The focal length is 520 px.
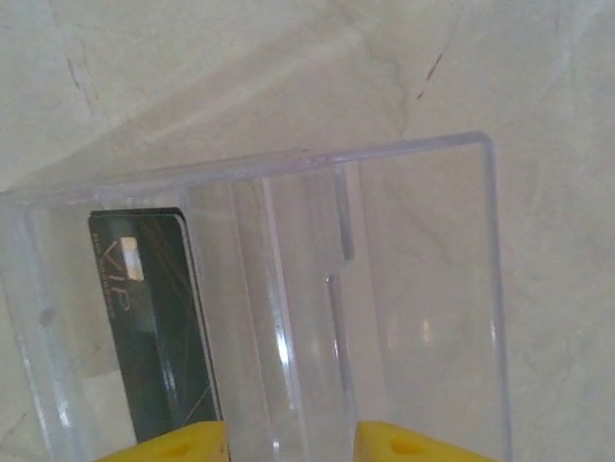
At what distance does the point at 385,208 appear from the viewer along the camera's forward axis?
178 mm

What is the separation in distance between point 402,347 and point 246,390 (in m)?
0.06

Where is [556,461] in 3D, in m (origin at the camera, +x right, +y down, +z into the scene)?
(0.105, 0.097, 0.215)

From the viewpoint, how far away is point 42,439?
150 mm

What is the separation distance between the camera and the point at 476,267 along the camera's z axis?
19.2 centimetres

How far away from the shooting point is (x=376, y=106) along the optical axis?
173mm

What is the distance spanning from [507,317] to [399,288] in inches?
1.90

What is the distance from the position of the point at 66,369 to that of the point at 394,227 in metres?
0.12

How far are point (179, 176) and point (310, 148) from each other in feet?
0.14

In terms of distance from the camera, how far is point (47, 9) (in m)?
0.14

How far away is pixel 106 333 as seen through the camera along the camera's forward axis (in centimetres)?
15.3

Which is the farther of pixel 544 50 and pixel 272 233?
pixel 544 50

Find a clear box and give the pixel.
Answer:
(427,267)

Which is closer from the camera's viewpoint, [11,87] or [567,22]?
[11,87]

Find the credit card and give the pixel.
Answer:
[148, 333]

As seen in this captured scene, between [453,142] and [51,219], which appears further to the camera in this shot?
[453,142]

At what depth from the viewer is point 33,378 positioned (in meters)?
0.15

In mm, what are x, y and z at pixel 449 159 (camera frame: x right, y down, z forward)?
(50, -25, 184)

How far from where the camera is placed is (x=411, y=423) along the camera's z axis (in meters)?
0.19
